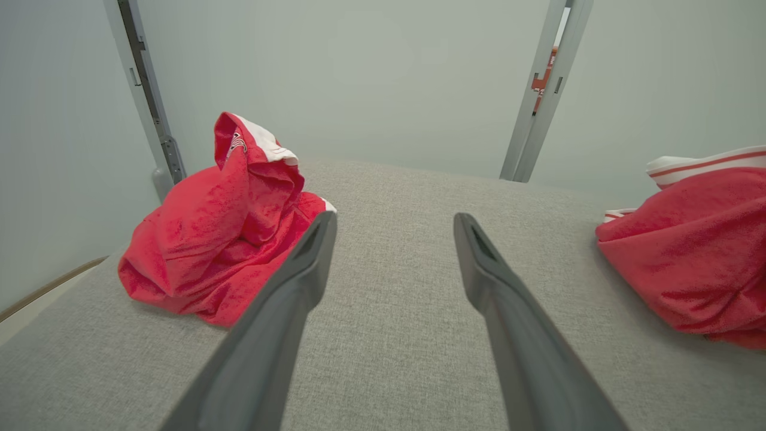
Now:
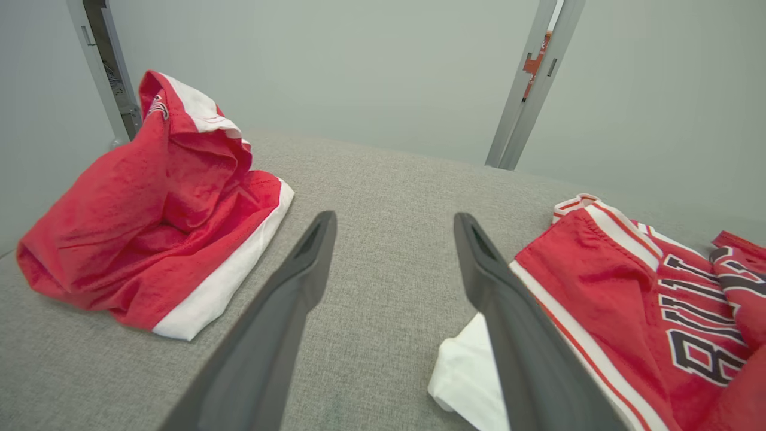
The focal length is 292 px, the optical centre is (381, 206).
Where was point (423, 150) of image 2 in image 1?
[440, 167]
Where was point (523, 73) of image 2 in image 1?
[531, 90]
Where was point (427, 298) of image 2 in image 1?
[464, 297]
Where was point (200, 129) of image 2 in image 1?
[269, 159]
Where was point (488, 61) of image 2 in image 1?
[498, 82]
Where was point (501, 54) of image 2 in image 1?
[509, 75]
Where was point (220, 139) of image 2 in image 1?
[281, 167]
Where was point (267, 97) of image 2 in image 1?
[292, 124]
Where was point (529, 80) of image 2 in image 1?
[538, 94]
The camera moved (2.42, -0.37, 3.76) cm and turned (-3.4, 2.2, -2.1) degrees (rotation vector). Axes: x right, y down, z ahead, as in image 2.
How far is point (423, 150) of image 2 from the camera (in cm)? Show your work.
Same point in image 1: (440, 167)
Lens distortion: small
Corrected for the turn = (440, 167) rotated by (3.4, -2.2, 2.1) degrees = (431, 152)
Disparity in x = 431 - 423 = 8 px, too small to triangulate
Depth by eye ≈ 73.8 cm
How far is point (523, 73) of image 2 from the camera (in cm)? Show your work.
Same point in image 1: (531, 90)
Lens distortion: small
Corrected for the turn = (531, 90) rotated by (3.4, -2.2, 2.1) degrees = (525, 77)
Disparity in y = 77 - 73 = 4 px, too small to triangulate
Depth by eye ≈ 60.9 cm
